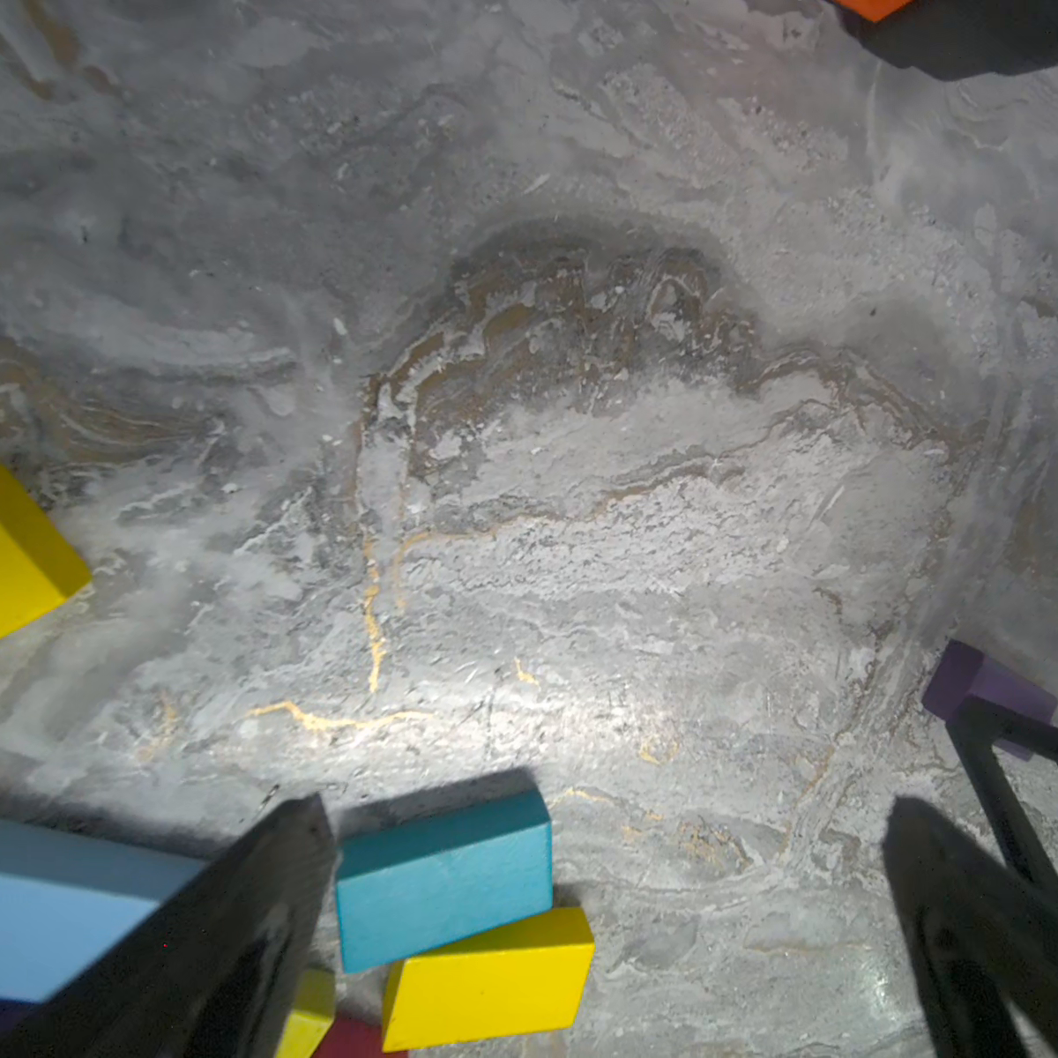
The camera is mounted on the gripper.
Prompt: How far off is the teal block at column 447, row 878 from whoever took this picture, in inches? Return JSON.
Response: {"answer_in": 6.6}

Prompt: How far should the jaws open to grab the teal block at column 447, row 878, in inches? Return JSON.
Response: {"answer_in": 1.4}

